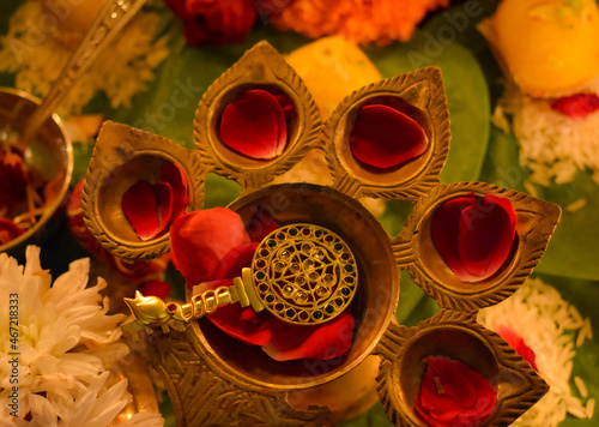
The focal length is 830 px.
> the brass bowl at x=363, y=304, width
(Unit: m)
I'd put it at 0.072 m.
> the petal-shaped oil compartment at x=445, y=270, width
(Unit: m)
I'd put it at 0.044 m.
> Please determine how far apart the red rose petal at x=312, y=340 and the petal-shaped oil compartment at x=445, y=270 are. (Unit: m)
Somewhere around 0.056 m.
